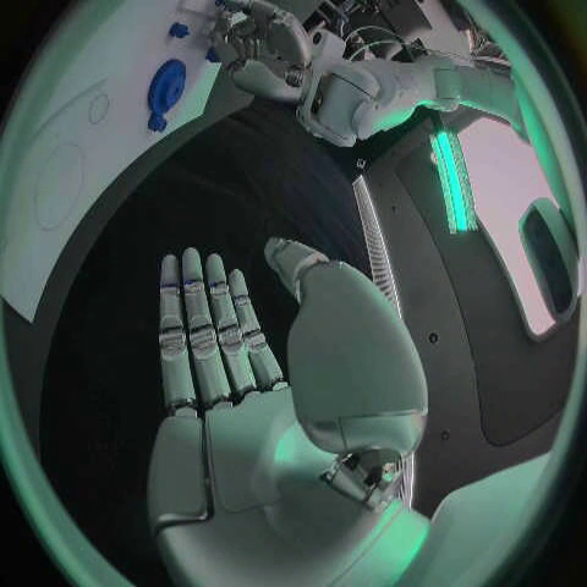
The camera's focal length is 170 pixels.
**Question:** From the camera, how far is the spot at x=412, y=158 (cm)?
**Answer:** about 175.9cm

